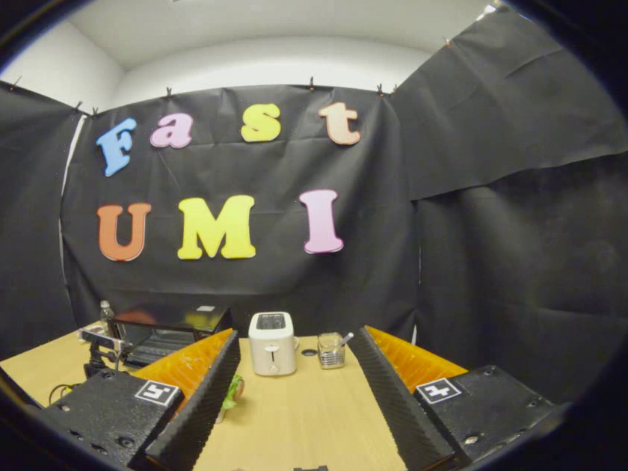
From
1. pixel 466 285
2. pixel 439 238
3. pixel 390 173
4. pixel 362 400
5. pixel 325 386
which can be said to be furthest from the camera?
pixel 390 173

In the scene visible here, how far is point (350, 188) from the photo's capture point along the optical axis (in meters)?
1.03

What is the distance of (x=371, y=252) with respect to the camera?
3.416 ft

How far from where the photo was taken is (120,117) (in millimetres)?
870

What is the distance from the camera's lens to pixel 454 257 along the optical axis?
0.81 m

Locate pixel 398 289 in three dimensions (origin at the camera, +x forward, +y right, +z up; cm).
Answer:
(102.7, 38.8, -27.7)

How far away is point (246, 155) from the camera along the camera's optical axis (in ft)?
3.32

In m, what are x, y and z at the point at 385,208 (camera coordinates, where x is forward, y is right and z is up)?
(1.063, 0.329, 0.137)

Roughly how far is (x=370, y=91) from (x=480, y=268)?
47.22 inches

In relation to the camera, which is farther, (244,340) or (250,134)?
(250,134)

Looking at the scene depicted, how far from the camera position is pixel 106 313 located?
508 mm

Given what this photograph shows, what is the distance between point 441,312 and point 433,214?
1.537 ft

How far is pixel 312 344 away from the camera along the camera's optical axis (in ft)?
2.67

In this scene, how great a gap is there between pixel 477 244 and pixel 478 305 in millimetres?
239

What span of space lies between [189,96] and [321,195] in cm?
94.8

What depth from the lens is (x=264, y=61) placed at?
118.8 centimetres

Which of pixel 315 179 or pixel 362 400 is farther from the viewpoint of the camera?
pixel 315 179

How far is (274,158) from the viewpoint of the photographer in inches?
40.84

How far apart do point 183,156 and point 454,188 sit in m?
1.18

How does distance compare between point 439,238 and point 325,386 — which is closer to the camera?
point 325,386

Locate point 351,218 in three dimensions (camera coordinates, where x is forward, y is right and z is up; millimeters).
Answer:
(1044, 167, 83)

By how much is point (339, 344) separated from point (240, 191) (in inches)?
31.23

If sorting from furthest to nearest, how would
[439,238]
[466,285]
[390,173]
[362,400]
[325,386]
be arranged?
[390,173], [439,238], [466,285], [325,386], [362,400]
